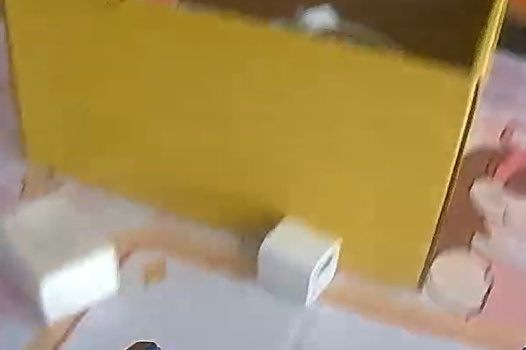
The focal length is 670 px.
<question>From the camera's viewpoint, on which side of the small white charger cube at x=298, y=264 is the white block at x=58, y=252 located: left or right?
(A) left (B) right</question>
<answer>(A) left</answer>
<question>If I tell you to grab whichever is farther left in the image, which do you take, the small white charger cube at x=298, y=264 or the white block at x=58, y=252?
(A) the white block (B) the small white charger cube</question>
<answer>(A) the white block</answer>
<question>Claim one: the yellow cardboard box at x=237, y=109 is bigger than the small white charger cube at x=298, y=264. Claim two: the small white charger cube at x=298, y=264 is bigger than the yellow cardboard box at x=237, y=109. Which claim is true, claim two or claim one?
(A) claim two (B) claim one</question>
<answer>(B) claim one</answer>
